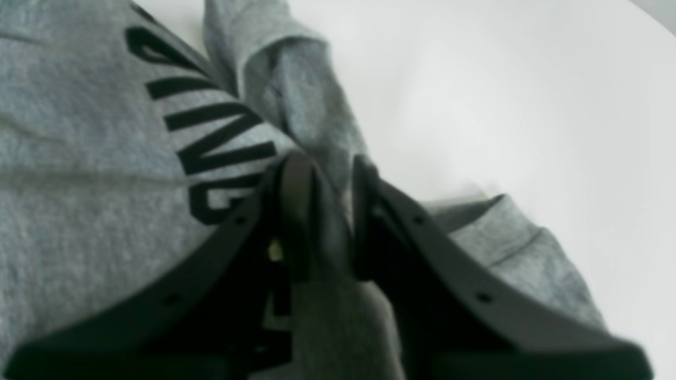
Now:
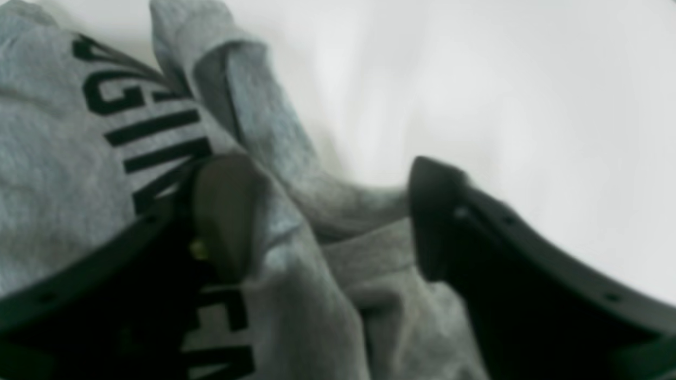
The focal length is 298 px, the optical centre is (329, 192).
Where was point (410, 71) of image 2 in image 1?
[452, 91]
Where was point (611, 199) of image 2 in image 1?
[639, 236]
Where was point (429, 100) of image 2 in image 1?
[469, 120]
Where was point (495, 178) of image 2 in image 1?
[530, 203]
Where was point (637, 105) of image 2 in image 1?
[663, 149]
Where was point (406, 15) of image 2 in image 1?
[450, 37]
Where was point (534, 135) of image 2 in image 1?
[568, 166]
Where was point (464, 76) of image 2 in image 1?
[503, 102]
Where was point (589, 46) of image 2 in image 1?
[619, 88]
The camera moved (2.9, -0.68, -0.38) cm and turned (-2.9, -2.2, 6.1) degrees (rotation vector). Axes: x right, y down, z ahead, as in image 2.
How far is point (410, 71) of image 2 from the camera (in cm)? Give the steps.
Same point in image 1: (452, 91)
Lens distortion: small
Corrected for the turn = (452, 91) rotated by (2.9, 2.2, -6.1) degrees = (455, 58)
Shift in x = 455 - 410 = 45 px
Pixels from centre = 455 - 329 = 126 px
Depth = (focal length · move right - pixels from centre · move ahead) / shift = (298 · 2.9 - 126 · (-0.38)) / 45 = (864.2 - (-47.88)) / 45 = 912.08 / 45 = 20.3 cm
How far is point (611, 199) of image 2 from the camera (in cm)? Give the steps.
Same point in image 1: (639, 236)
Lens distortion: small
Corrected for the turn = (639, 236) rotated by (2.9, 2.2, -6.1) degrees = (665, 187)
Shift in x = 665 - 611 = 54 px
Pixels from centre = 665 - 329 = 336 px
Depth = (focal length · move right - pixels from centre · move ahead) / shift = (298 · 2.9 - 336 · (-0.38)) / 54 = (864.2 - (-127.68)) / 54 = 991.88 / 54 = 18.4 cm
